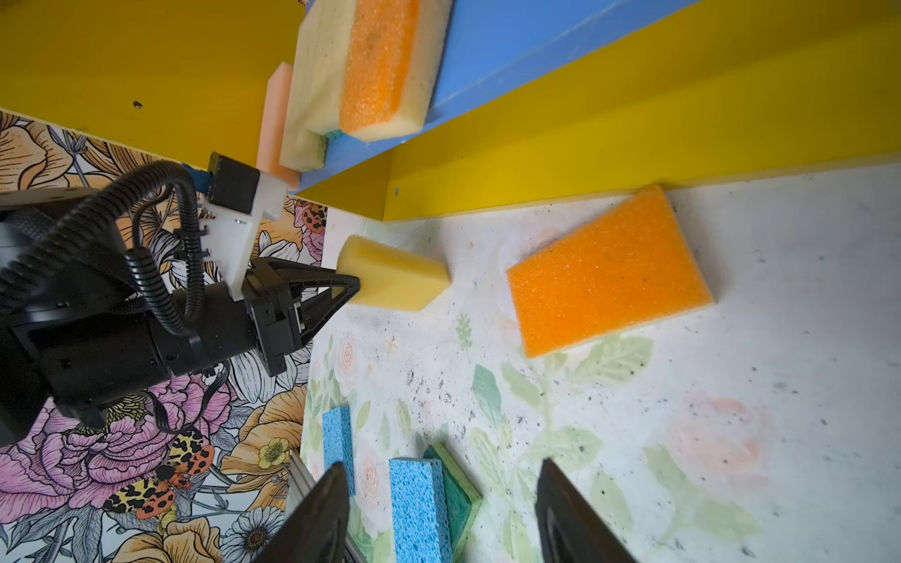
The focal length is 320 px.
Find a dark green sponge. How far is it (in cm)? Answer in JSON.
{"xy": [461, 495], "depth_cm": 27.8}
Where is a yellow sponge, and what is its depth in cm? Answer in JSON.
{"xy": [401, 278], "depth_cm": 32.0}
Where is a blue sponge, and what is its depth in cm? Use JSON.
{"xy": [417, 475], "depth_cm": 30.2}
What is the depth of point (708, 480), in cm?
16.8
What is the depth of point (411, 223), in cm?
41.4
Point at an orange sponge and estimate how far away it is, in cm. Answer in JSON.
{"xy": [617, 276], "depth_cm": 19.3}
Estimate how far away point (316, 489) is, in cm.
7.8
